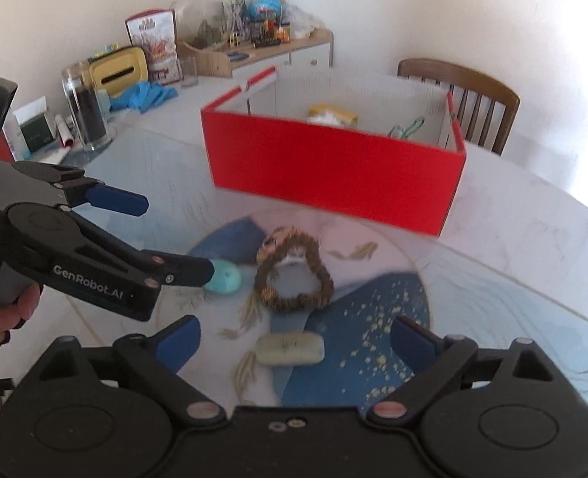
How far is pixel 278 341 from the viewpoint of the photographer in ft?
0.747

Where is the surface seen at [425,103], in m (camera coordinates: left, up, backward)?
(-0.194, 0.202, -0.409)

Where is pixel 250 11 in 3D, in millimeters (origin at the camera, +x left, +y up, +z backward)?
(183, 947, -1058)

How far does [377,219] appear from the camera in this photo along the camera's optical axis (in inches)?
13.30

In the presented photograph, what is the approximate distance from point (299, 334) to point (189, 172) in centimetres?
30.0

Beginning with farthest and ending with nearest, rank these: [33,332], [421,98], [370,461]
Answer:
[421,98] > [33,332] > [370,461]

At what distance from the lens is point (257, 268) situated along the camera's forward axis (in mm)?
301

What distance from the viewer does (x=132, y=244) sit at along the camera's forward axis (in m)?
0.327

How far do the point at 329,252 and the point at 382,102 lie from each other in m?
0.272

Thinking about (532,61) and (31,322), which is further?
(532,61)

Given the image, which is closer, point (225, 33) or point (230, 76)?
point (230, 76)

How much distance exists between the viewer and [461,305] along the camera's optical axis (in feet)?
0.858

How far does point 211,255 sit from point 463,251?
268mm

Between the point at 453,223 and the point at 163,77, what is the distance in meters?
0.825

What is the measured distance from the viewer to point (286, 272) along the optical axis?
0.971 feet

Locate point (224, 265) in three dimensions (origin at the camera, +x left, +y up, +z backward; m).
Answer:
(0.062, -0.024, -0.275)

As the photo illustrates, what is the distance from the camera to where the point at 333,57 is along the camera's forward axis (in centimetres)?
118.8

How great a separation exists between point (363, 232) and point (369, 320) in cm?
10.8

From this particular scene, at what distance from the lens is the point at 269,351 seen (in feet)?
0.734

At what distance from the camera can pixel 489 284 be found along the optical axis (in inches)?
10.90

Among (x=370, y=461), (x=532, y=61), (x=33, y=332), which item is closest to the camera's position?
(x=370, y=461)

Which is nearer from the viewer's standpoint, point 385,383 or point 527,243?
point 385,383

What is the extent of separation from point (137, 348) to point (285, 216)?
0.283m
